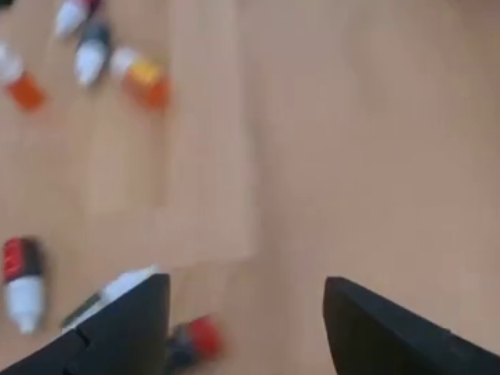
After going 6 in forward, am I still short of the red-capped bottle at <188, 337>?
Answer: No.
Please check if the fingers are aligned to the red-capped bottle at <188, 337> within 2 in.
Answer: No.
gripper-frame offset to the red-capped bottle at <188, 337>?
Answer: 0.8 in to the left, then 2.4 in down, then 2.5 in forward.
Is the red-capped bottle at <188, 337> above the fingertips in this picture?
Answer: No.
